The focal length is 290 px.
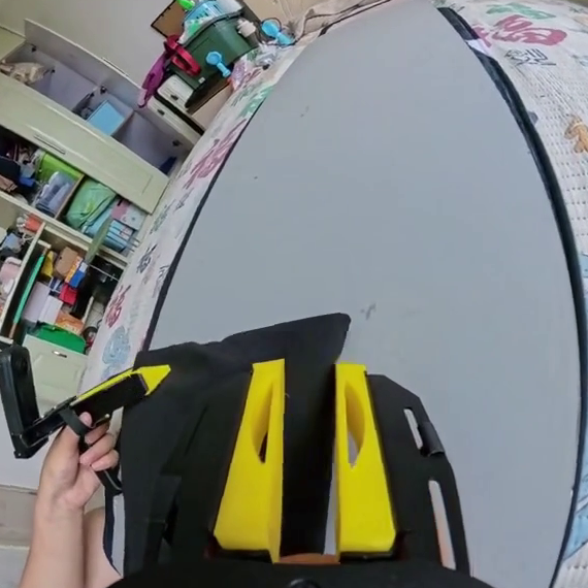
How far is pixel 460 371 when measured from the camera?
6.11 inches

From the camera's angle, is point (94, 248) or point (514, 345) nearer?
point (514, 345)

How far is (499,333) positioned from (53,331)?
9.836 feet

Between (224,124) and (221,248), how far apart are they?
31.55 inches

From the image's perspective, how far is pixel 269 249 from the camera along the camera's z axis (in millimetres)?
345

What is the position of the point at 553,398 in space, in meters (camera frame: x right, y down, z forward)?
(0.143, 0.047, 0.114)

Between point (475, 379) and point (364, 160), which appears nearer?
point (475, 379)

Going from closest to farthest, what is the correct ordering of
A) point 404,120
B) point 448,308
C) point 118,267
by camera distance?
1. point 448,308
2. point 404,120
3. point 118,267

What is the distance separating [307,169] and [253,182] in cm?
12.5

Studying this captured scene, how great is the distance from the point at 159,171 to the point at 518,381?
3307 millimetres

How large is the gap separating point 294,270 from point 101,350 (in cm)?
66.8

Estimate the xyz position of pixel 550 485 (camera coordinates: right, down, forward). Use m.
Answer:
(0.136, 0.089, 0.092)

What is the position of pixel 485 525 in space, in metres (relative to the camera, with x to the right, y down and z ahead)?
(0.105, 0.117, 0.101)

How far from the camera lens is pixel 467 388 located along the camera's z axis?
0.484 feet

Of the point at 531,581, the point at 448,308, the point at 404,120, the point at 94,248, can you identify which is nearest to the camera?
the point at 531,581

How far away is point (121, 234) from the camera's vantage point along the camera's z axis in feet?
8.33

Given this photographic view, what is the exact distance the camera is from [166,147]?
300.8 centimetres

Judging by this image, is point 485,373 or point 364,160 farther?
point 364,160

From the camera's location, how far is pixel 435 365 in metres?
0.17

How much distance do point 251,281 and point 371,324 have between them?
17.0 cm

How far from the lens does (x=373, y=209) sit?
27.0 centimetres

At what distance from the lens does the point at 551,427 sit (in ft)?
0.35

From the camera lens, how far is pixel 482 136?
23.6cm
